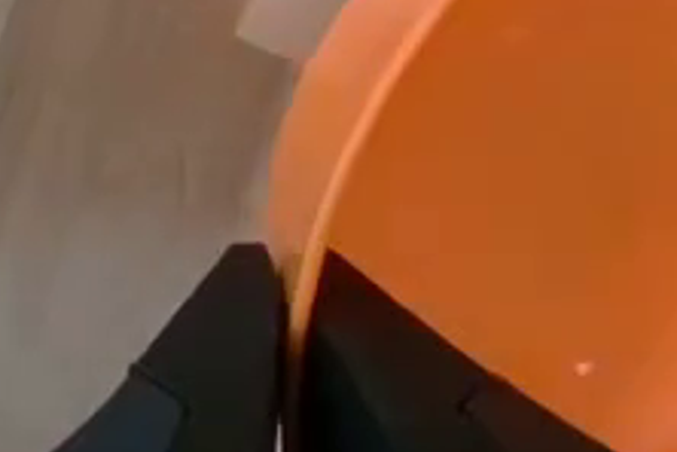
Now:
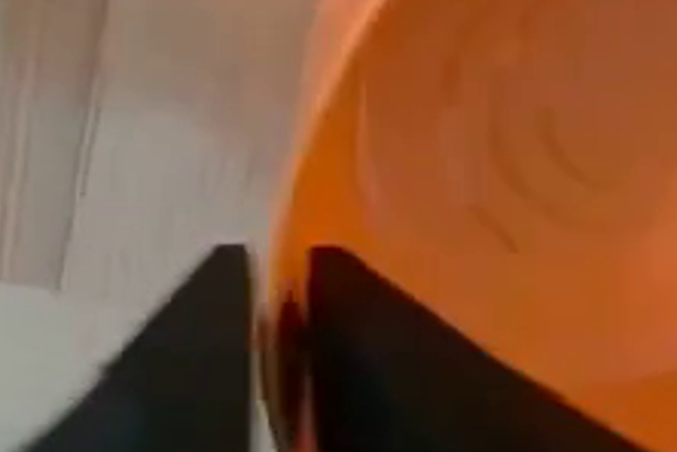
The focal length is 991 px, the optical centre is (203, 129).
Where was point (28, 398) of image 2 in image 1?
out of view
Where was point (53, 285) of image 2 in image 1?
out of view
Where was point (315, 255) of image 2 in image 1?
on the gripper
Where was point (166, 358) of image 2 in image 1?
on the gripper
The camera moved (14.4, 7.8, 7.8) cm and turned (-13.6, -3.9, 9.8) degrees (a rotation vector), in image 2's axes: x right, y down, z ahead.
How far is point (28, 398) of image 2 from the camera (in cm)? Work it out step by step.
In image 1: out of view, so can't triangulate
Depth by eye ≈ 15.1 cm
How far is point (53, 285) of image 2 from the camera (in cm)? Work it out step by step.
In image 1: out of view, so can't triangulate
Depth by eye ≈ 14.3 cm
